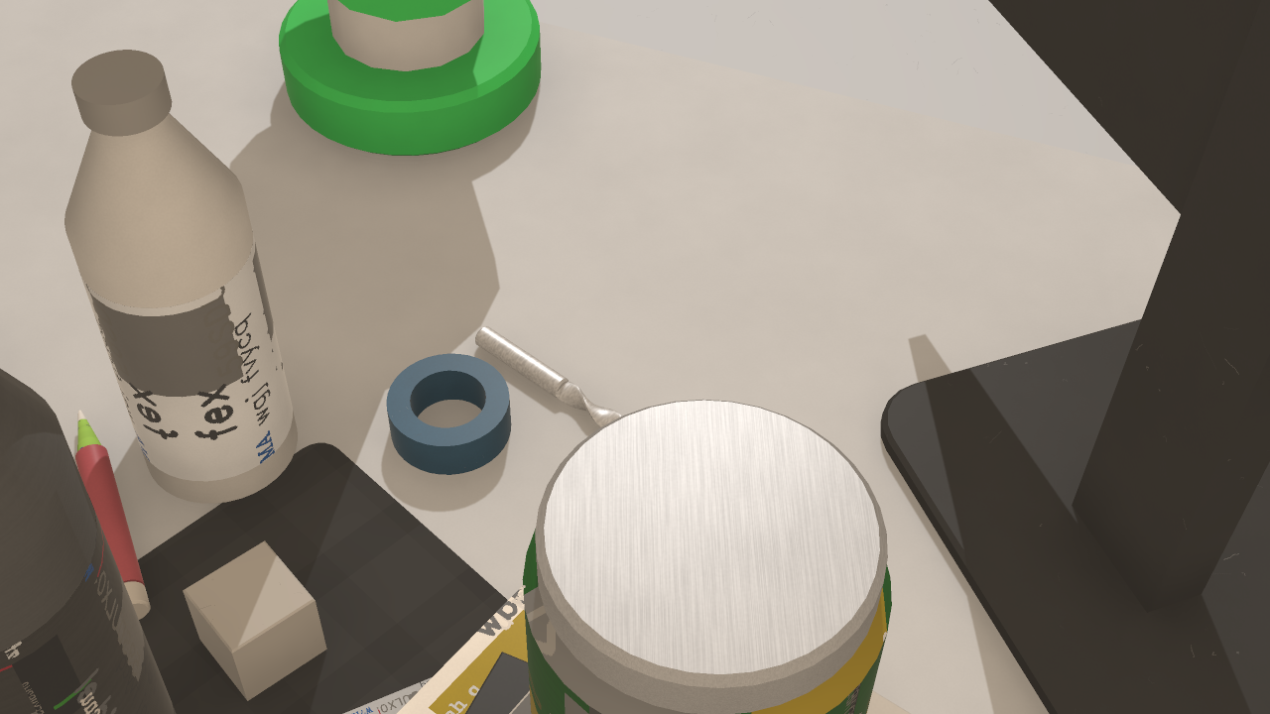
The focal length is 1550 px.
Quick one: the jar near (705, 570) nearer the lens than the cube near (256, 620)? yes
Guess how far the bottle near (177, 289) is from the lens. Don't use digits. fifty-five centimetres
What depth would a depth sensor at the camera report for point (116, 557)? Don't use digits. sixty centimetres
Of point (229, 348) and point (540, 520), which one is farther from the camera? point (229, 348)
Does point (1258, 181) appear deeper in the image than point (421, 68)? no
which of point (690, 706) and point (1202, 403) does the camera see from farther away point (1202, 403)
